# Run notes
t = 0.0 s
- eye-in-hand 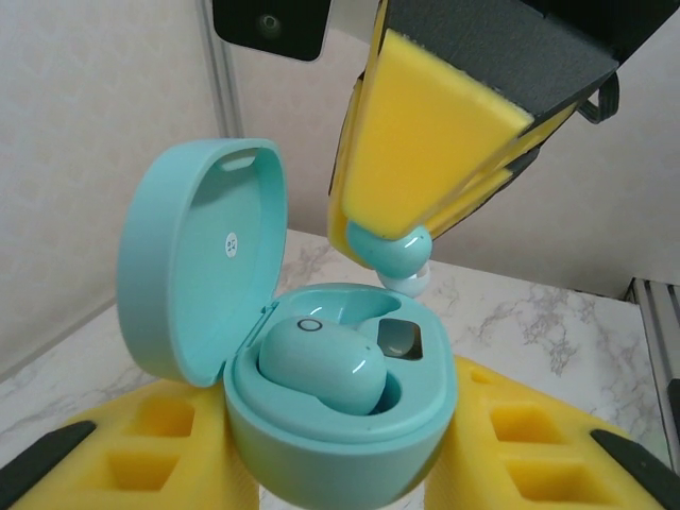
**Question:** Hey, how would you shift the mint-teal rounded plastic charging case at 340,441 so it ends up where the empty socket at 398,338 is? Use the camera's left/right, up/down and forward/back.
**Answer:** 1.1 cm right / 0.8 cm up / 2.6 cm forward.

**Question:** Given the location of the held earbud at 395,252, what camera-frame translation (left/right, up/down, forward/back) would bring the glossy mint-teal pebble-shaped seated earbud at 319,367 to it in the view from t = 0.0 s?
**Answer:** 1.5 cm right / 1.7 cm up / 2.9 cm forward.

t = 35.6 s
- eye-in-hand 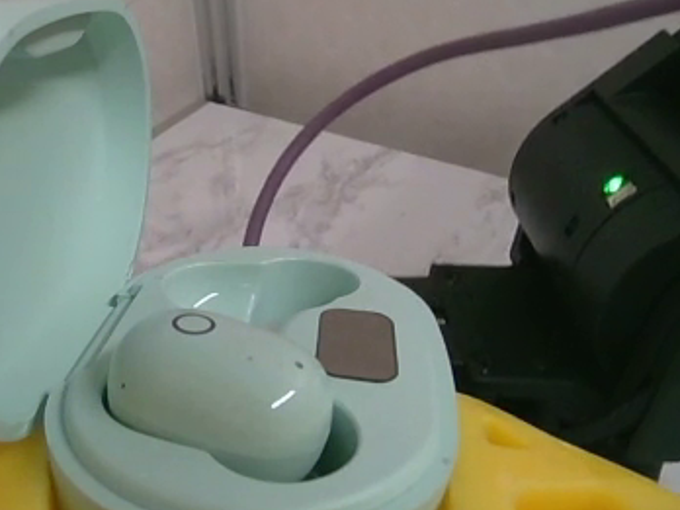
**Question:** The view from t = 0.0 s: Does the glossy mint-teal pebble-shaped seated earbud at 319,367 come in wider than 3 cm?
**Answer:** No.

